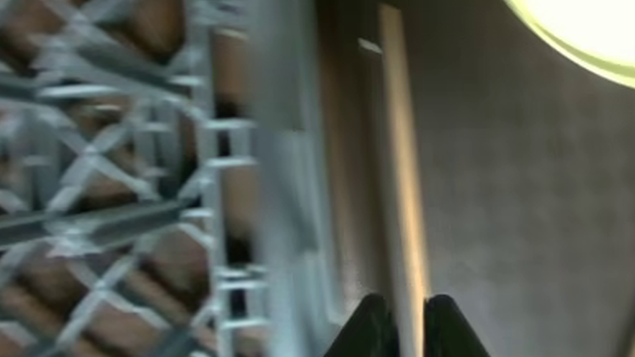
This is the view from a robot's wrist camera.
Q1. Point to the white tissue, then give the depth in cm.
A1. I can't tell, because I don't see any white tissue.

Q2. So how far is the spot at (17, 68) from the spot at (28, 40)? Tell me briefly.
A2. The distance separating the spot at (17, 68) and the spot at (28, 40) is roughly 1.4 centimetres.

